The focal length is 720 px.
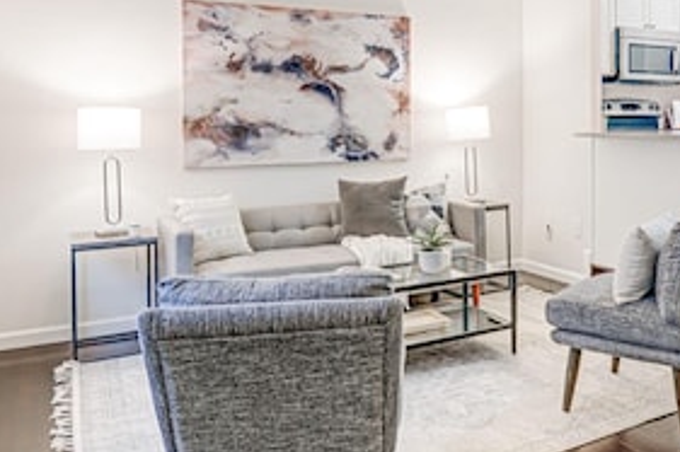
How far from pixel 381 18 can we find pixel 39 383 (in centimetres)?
305

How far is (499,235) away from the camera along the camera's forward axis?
5690 millimetres

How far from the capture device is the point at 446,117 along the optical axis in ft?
17.0

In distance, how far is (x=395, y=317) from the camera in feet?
6.41

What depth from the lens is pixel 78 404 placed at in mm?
3565

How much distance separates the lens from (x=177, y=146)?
15.6 ft

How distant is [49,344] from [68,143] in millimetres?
1139

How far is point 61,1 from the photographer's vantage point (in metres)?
4.40

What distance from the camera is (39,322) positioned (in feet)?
14.9

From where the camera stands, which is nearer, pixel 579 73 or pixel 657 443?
pixel 657 443

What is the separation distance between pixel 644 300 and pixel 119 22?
3.43m

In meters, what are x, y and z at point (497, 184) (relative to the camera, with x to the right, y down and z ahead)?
(1.29, -0.34, 5.69)

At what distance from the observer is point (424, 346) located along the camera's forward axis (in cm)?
356

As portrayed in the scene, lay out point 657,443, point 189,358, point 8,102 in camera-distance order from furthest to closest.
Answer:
point 8,102
point 657,443
point 189,358

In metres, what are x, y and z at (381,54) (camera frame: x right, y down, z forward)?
(0.31, -1.24, 5.13)

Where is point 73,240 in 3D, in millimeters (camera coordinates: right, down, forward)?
(-1437, 57, 4438)

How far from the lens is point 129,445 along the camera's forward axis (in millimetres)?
3076

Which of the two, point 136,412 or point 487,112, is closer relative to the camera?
point 136,412

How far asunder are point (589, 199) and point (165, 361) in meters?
3.88

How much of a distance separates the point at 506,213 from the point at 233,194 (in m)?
1.95

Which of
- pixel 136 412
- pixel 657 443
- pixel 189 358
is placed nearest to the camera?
pixel 189 358

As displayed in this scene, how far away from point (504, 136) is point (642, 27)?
5.11 feet

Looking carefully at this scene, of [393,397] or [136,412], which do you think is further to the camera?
[136,412]
